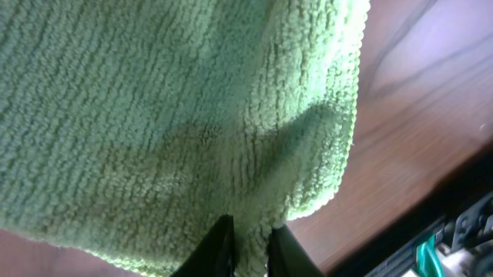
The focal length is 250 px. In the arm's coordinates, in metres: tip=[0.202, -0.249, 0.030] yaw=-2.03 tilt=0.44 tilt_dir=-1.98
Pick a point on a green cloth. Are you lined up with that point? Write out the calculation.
Green cloth: pixel (179, 100)
Going straight down, the gripper lands at: (245, 227)
Offset right in the image ≈ -0.014 m
Offset up in the image ≈ 0.042 m
Image right, in the arm's axes = (cos(yaw), sin(yaw)) = (cos(-2.03), sin(-2.03)) = (-0.443, -0.896)
Image up, in the arm's axes = (-sin(yaw), cos(yaw)) = (0.896, -0.443)
Move = offset right × image right + offset up × image up = -0.014 × (-0.443, -0.896) + 0.042 × (0.896, -0.443) = (0.044, -0.006) m
New position = tip + move = (0.202, -0.249) + (0.044, -0.006) = (0.246, -0.255) m
Distance to move = √(0.044² + (-0.006)²) = 0.044 m
Lined up (within 0.02 m)? 0.044 ≥ 0.02, so no
